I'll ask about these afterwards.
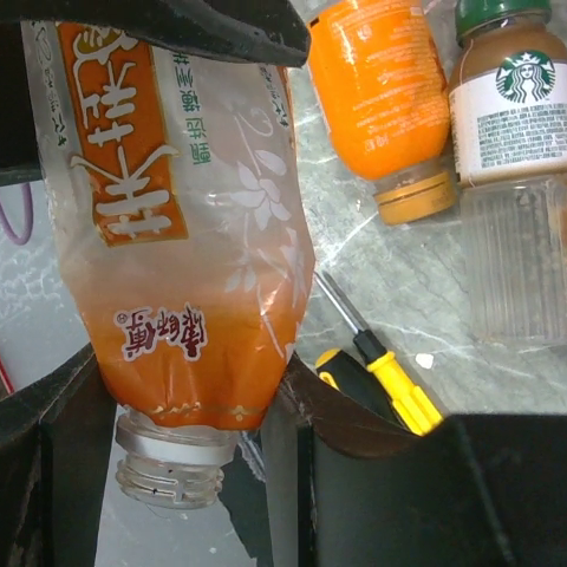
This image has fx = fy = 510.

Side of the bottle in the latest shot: right.
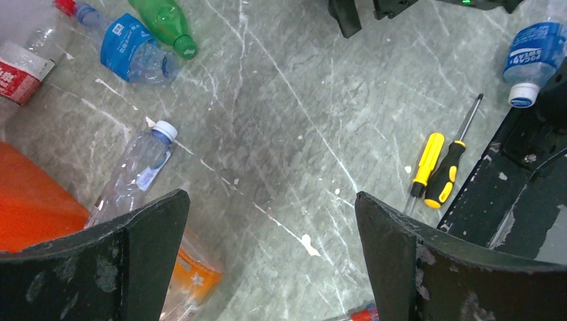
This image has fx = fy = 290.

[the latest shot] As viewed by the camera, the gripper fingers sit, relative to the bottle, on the right.
